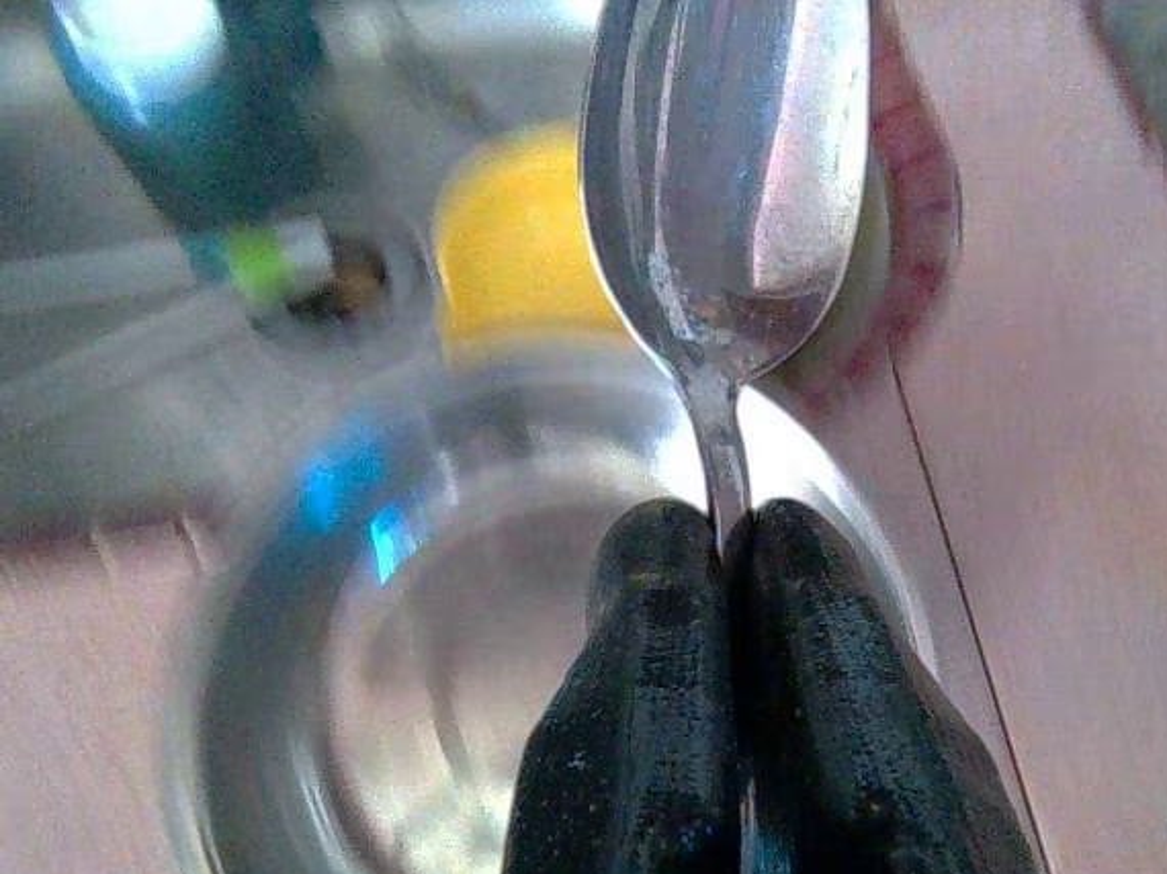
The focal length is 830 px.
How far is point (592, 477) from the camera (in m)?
0.20
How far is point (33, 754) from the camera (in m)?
0.17
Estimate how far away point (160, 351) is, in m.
0.36
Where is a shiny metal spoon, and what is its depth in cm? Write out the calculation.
Pixel: (725, 113)
Edge pixels: (602, 276), (842, 276)
Size in pixels = 842 − 602 = 240 px
Actual size ≈ 3.4 cm
Depth = focal length × actual size / size in pixels = 830 × 3.4 / 240 = 11.8 cm
